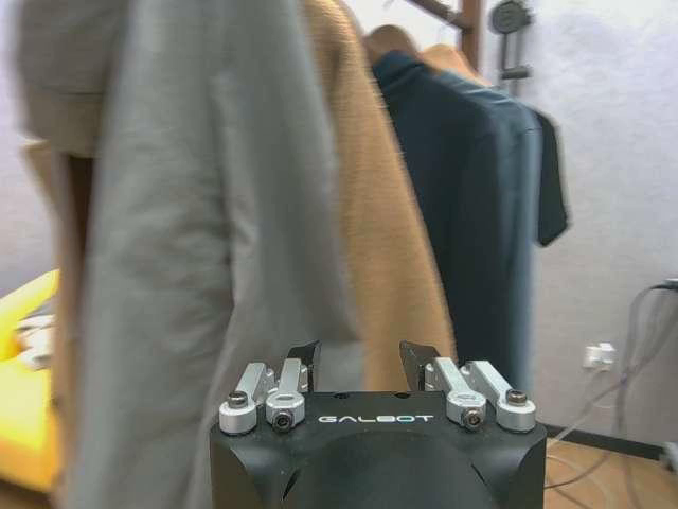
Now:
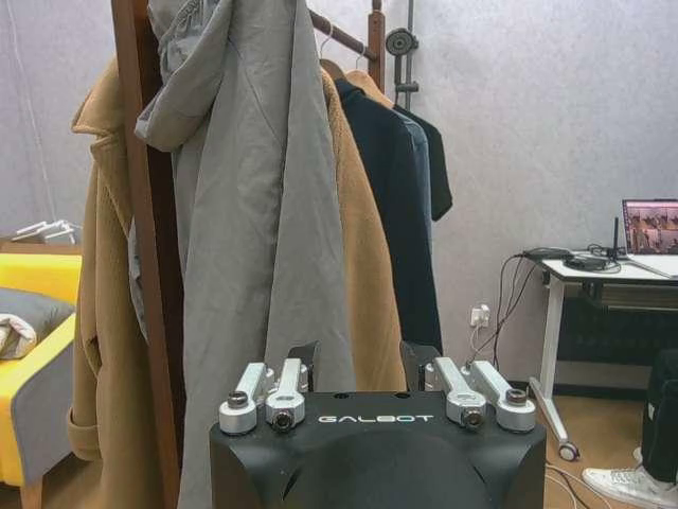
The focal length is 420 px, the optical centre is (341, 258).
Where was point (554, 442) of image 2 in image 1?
out of view
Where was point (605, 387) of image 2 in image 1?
out of view
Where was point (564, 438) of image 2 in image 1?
out of view
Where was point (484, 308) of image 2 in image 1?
[606, 347]
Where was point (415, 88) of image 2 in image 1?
[525, 74]
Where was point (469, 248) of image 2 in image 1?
[589, 272]
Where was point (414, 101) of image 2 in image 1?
[523, 89]
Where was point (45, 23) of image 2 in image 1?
hidden
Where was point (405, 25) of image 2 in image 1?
out of view
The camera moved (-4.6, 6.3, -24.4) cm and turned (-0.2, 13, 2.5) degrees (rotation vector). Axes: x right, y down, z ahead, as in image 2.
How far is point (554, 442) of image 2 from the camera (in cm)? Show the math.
In image 1: out of view, so can't triangulate
Depth by eye ≈ 166.6 cm
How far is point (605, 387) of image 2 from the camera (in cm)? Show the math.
In image 1: out of view, so can't triangulate
Depth by eye ≈ 210.3 cm
